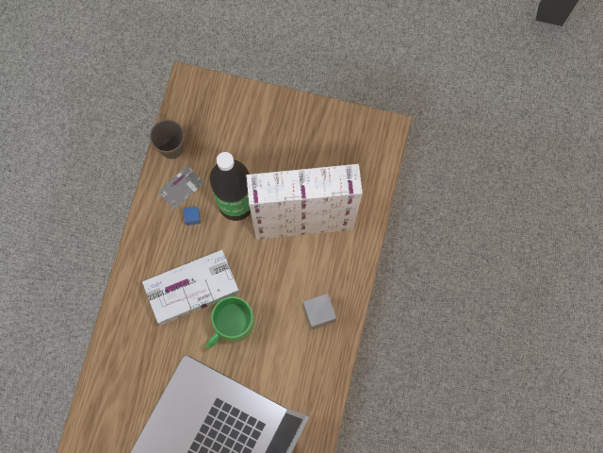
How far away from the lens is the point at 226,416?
5.864 feet

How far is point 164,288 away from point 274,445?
1.260 feet

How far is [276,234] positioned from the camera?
6.086 feet

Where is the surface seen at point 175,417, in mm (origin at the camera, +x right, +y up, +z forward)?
(-249, -378, 1787)

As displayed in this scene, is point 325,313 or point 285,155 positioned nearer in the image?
point 325,313

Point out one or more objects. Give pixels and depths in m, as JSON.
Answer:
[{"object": "box", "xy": [190, 287], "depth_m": 1.818}, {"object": "mug", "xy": [231, 321], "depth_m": 1.839}]

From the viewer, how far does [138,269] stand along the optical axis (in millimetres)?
1868

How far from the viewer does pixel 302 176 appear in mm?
1615

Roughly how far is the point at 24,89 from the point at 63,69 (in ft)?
0.42

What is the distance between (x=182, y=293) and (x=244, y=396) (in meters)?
0.24

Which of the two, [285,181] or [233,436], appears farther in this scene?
[233,436]

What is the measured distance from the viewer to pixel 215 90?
1960 millimetres

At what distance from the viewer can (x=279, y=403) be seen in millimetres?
1806

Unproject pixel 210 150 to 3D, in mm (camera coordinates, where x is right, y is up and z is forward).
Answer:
(-194, 162, 1928)

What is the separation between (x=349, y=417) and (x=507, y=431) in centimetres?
43.9

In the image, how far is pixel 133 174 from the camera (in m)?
2.66

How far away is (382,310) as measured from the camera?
256.9 cm
